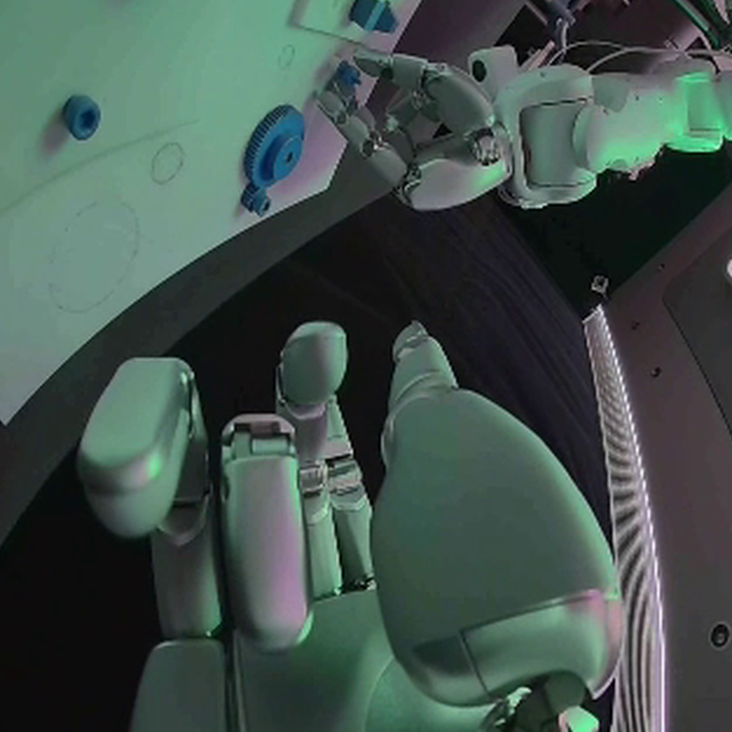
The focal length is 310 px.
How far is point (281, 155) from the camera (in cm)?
21.5
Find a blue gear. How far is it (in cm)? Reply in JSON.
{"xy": [274, 146], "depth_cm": 20.7}
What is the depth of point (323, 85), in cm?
21.9
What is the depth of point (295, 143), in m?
0.220
